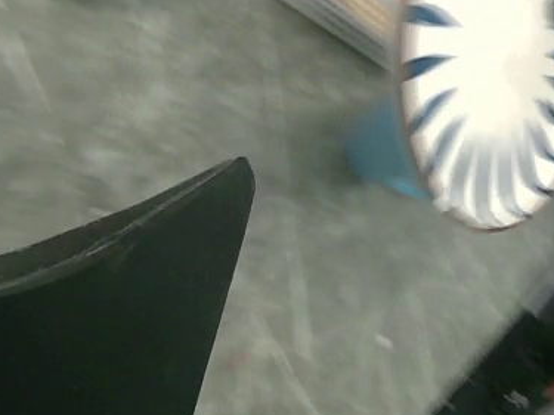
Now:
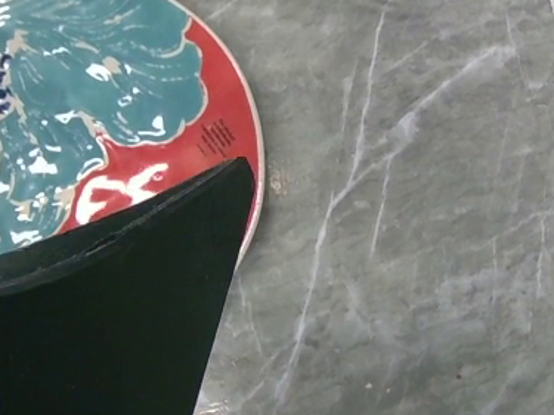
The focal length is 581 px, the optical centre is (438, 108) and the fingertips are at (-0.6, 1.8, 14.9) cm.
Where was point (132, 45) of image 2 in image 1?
out of view
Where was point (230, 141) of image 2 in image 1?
out of view
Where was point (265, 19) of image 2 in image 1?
out of view
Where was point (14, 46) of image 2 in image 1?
out of view
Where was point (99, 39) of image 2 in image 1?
out of view
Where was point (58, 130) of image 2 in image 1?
out of view
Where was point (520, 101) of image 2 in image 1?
[16, 210]
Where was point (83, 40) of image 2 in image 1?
out of view
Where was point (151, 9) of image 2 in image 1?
out of view
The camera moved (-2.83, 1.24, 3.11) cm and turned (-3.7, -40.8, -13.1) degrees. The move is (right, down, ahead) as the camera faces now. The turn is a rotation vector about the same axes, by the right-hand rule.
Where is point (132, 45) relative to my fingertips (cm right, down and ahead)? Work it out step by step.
In image 1: out of view, so can't triangulate
Depth by eye ≈ 30.4 cm
Right of the camera ≈ -16.2 cm
Down from the camera ≈ -3.4 cm
From the fingertips = (right, down, depth) − fingertips = (-16.2, -3.4, 30.4) − (-0.6, 1.8, 14.9) = (-15.6, -5.2, 15.5) cm
If I closed now, would that point be between the fingertips? no
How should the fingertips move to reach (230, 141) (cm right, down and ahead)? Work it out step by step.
In image 1: out of view, so can't triangulate
Depth by eye ≈ 30.0 cm
Right of the camera = (x − centre x) × depth ÷ focal length = (230 − 438) × 30.0 ÷ 581 = -10.7 cm
Down from the camera = (y − centre y) × depth ÷ focal length = (141 − 108) × 30.0 ÷ 581 = 1.7 cm
From the fingertips = (right, down, depth) − fingertips = (-10.7, 1.7, 30.0) − (-0.6, 1.8, 14.9) = (-10.1, -0.1, 15.1) cm
If I closed now, would that point be between the fingertips? no
